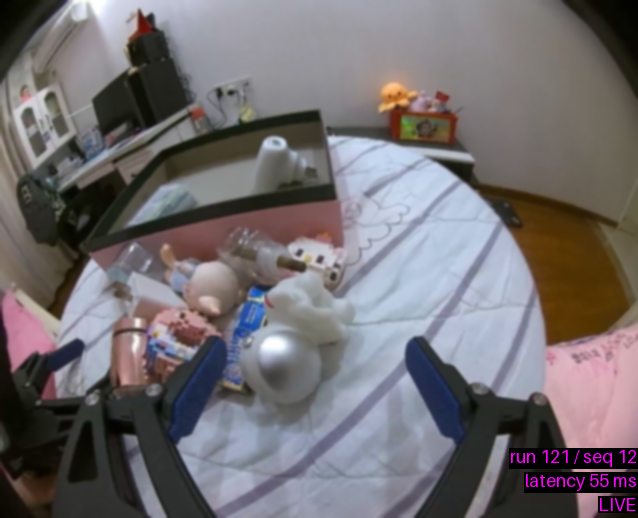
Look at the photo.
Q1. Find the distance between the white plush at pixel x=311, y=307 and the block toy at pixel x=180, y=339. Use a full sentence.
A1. The distance from the white plush at pixel x=311, y=307 to the block toy at pixel x=180, y=339 is 8.7 cm.

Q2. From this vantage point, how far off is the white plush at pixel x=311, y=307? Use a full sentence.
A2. The distance from the camera to the white plush at pixel x=311, y=307 is 12.2 cm.

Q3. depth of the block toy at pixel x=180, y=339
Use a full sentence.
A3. Relative to the camera, the block toy at pixel x=180, y=339 sits at a depth of 13.4 cm.

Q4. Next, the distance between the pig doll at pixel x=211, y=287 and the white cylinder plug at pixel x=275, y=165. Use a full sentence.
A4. Between the pig doll at pixel x=211, y=287 and the white cylinder plug at pixel x=275, y=165, the distance is 14.4 cm.

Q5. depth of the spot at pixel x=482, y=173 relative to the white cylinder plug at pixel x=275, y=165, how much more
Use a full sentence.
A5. The additional distance from the camera to the spot at pixel x=482, y=173, beyond the white cylinder plug at pixel x=275, y=165, is 98.3 cm.

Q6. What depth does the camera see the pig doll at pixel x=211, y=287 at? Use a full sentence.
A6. The distance from the camera to the pig doll at pixel x=211, y=287 is 15.9 cm.

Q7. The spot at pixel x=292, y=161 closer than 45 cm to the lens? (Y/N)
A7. Y.

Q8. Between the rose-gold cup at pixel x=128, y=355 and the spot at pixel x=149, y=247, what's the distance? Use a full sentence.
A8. The vector from the rose-gold cup at pixel x=128, y=355 to the spot at pixel x=149, y=247 has a length of 11.1 cm.

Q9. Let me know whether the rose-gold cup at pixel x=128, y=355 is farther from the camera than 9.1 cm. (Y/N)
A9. Y.

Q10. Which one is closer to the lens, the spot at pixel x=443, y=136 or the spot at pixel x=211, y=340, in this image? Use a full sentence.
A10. Measured from the camera, the closer of the spot at pixel x=443, y=136 and the spot at pixel x=211, y=340 is the spot at pixel x=211, y=340.

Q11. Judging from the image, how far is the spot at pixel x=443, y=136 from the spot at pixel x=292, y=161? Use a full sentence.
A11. In the real scene, the spot at pixel x=443, y=136 and the spot at pixel x=292, y=161 are separated by 110.4 cm, point to point.

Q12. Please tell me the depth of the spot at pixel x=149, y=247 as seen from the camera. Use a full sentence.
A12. Seen from the camera, the spot at pixel x=149, y=247 lies at a depth of 19.3 cm.

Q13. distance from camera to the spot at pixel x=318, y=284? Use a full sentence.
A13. The camera is separated from the spot at pixel x=318, y=284 by 13.2 cm.

